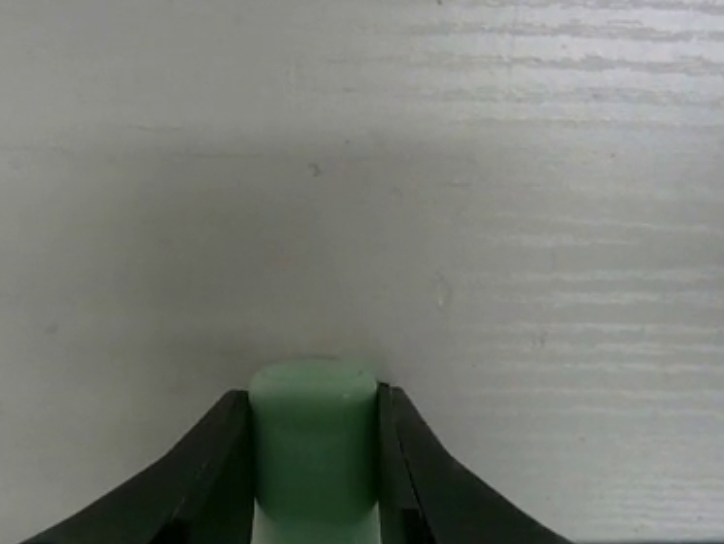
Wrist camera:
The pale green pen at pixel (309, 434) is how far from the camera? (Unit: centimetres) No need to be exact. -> 14 centimeters
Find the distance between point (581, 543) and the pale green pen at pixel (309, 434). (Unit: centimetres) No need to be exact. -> 6 centimeters
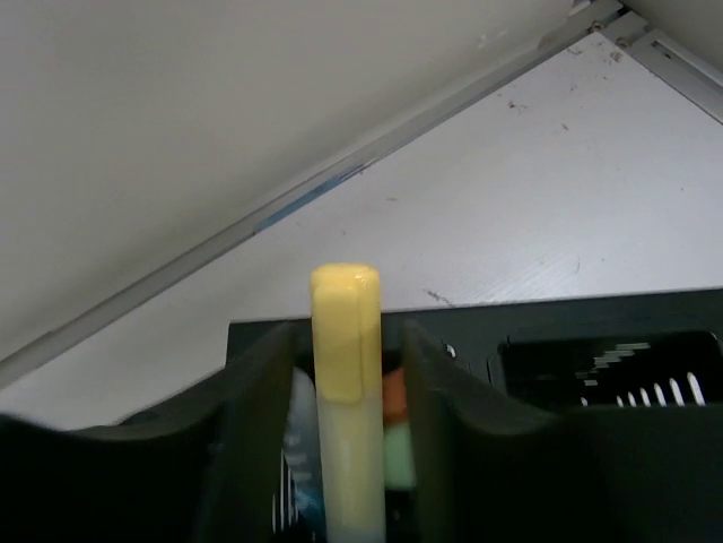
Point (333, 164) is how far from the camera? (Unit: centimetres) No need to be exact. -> 37 centimeters
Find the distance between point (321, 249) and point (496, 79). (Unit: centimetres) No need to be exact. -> 21 centimeters
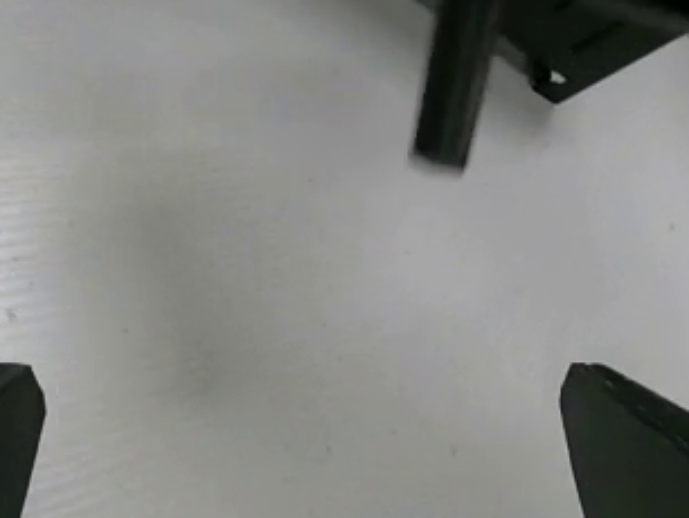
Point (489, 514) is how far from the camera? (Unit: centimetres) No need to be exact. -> 38 centimeters
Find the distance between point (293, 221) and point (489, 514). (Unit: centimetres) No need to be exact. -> 15 centimeters
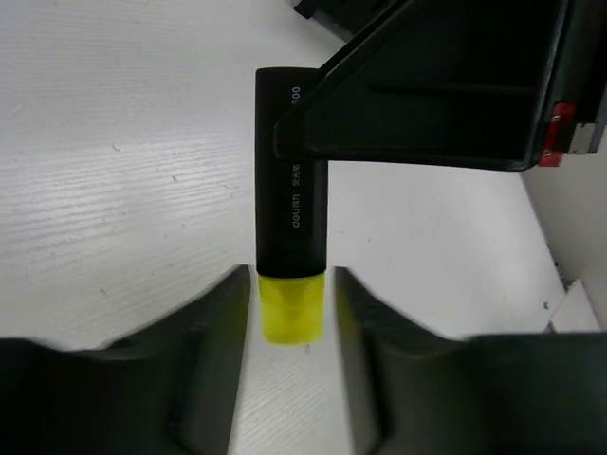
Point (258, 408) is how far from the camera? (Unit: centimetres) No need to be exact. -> 26 centimeters
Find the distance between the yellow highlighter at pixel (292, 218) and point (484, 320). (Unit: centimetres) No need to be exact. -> 42 centimeters
